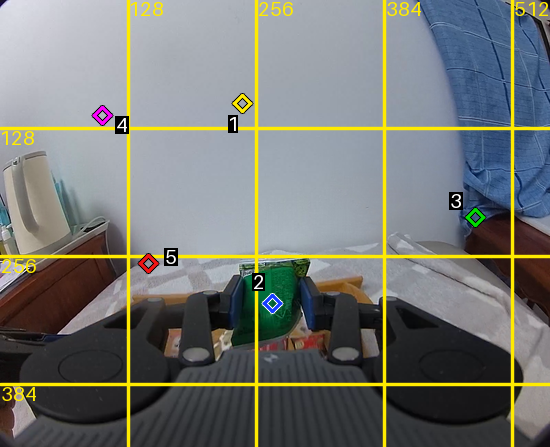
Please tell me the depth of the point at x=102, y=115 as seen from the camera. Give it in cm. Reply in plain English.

Somewhere near 55.3 centimetres.

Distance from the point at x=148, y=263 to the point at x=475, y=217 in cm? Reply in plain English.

Around 83.2 centimetres.

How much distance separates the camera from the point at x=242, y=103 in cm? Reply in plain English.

51.8 centimetres or so.

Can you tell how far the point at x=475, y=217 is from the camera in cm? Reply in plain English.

Its depth is about 44.6 centimetres.

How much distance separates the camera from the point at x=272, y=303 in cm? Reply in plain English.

About 12.8 centimetres from the camera.

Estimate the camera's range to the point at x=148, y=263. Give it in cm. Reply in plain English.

64.2 centimetres.

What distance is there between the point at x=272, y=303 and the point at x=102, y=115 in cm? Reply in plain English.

Just about 71.7 centimetres.

